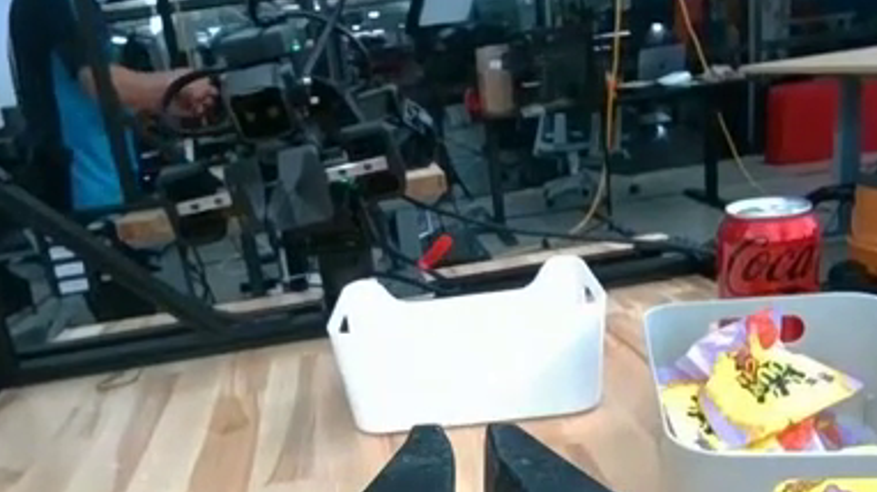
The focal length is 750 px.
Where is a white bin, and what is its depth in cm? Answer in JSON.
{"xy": [463, 362], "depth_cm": 51.0}
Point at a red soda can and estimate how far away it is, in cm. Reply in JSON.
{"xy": [769, 237], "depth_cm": 49.2}
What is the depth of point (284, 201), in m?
0.56
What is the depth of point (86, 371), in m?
0.75
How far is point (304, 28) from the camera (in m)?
0.63
